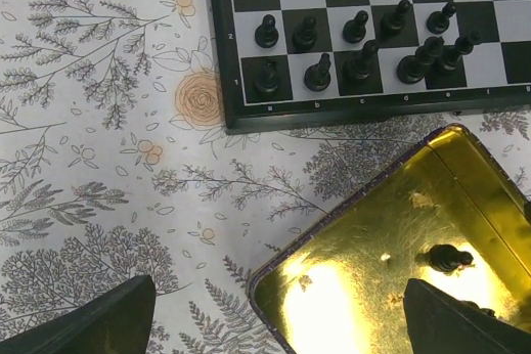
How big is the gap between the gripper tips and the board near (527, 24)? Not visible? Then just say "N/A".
303 mm away.

